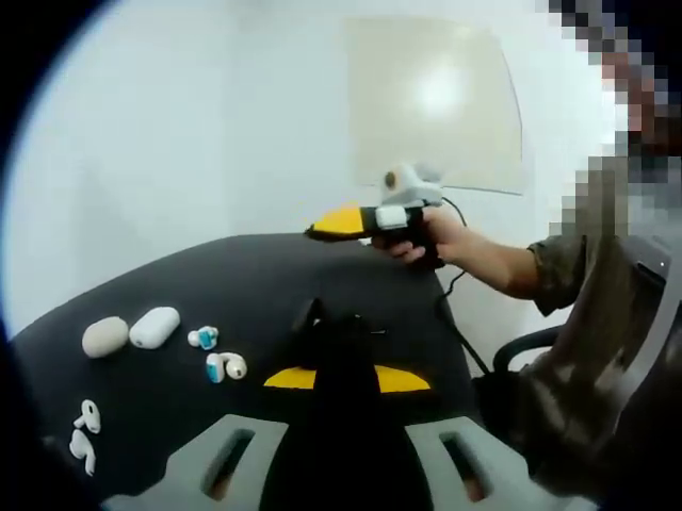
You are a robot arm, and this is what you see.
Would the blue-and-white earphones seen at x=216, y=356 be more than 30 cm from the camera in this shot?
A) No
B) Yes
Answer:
A)
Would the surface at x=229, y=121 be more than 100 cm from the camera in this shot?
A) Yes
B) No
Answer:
B)
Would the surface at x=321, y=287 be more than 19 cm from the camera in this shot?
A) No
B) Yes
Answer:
B)
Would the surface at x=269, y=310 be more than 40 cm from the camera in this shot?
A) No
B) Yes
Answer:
A)
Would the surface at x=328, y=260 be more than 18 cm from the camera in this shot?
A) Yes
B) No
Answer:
A)
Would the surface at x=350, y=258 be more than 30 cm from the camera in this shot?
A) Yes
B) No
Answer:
A)
